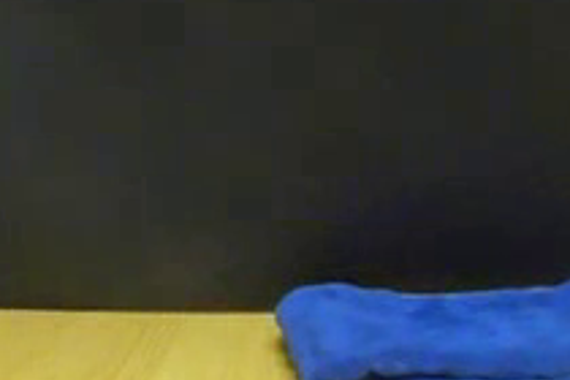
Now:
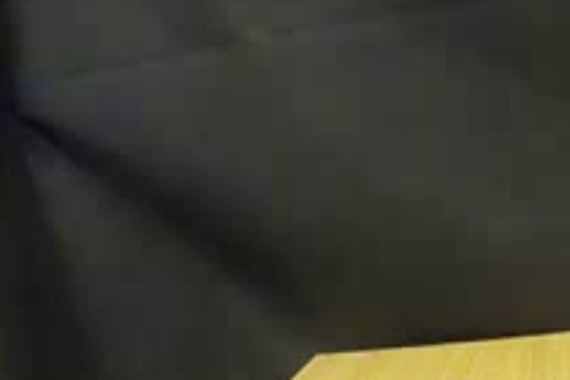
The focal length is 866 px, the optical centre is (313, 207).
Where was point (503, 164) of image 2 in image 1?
[39, 124]
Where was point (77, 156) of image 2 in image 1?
out of view
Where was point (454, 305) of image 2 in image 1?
out of view
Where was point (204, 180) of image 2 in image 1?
out of view
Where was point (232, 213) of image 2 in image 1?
out of view
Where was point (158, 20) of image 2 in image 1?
out of view
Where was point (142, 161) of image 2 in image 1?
out of view
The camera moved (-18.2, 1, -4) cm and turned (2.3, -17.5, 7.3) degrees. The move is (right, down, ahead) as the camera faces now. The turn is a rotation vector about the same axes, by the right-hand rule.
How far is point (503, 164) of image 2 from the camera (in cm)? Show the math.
Match in image 1: (39, 124)
Lens distortion: too large to triangulate
Depth by eye ≈ 74.7 cm
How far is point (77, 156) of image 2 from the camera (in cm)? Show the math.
Match in image 1: out of view, so can't triangulate
Depth by eye ≈ 83.8 cm
